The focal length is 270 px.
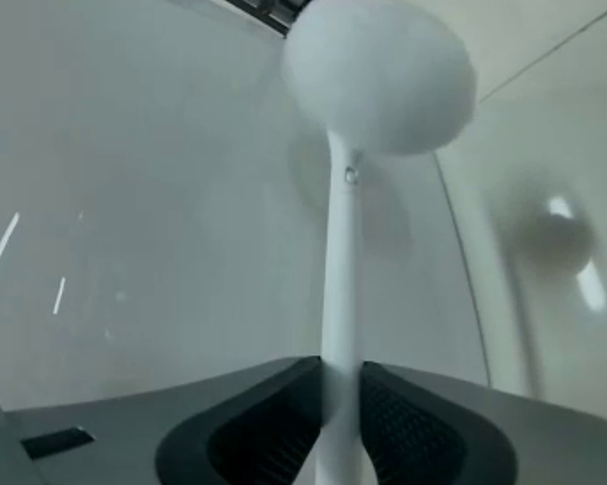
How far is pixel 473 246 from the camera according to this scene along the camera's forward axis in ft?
0.892

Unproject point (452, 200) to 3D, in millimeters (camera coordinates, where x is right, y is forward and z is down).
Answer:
(190, 307, -54)

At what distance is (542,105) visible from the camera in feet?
0.683

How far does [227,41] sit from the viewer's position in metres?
0.256

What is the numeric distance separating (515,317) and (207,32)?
1.464 feet

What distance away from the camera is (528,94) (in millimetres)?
225

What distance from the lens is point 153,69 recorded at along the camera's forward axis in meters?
0.203

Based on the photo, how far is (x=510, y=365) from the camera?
20.4 centimetres

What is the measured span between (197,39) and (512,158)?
37.0 cm

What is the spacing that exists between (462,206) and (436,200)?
34mm

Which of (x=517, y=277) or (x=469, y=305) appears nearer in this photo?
(x=517, y=277)

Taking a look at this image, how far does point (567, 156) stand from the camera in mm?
181

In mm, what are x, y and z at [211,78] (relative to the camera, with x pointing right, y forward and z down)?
(-93, 231, -155)

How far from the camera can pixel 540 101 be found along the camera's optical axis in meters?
0.211

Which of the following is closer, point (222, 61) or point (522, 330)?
point (522, 330)

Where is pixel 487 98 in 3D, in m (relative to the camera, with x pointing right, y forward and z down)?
(0.242, 0.278, -0.197)

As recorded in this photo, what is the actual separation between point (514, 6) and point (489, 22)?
0.161 feet

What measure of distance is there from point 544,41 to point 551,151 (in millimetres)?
172

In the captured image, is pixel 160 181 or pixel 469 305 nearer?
pixel 160 181

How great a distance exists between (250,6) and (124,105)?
1.430m

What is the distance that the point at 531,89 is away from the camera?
22.1cm
